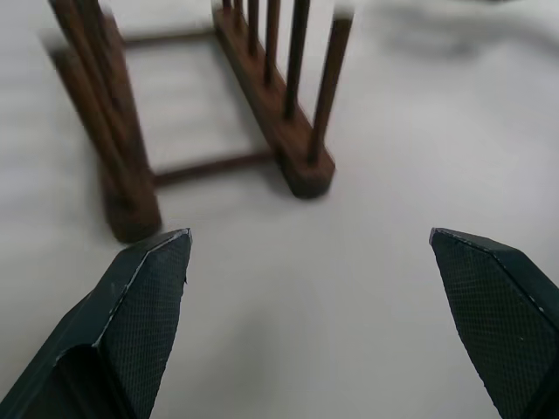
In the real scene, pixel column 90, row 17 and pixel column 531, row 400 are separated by 21 cm, point to point.
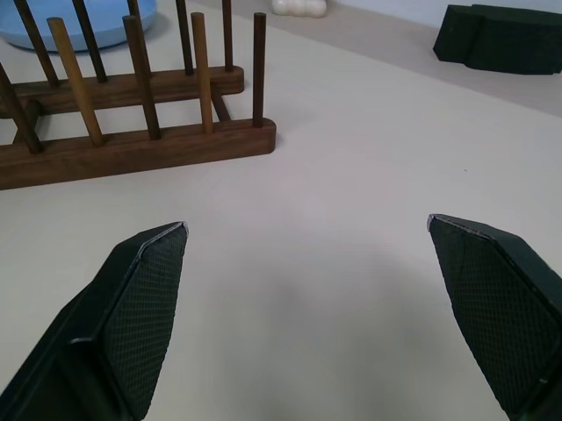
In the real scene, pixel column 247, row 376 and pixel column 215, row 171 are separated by 15 cm, point to point.
